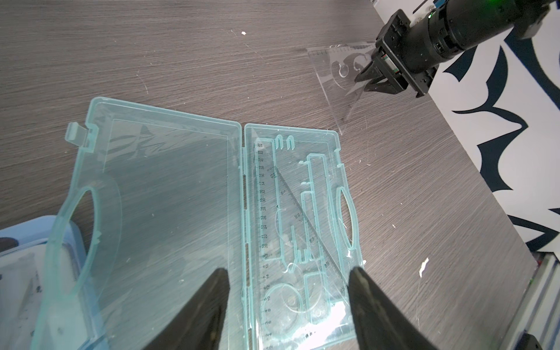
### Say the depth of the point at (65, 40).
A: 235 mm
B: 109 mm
A

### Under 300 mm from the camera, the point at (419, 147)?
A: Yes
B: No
B

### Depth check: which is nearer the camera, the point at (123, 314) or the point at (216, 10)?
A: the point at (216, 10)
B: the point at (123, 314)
B

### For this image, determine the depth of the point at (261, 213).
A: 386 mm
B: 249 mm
B

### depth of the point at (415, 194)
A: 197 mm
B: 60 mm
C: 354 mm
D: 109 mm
C

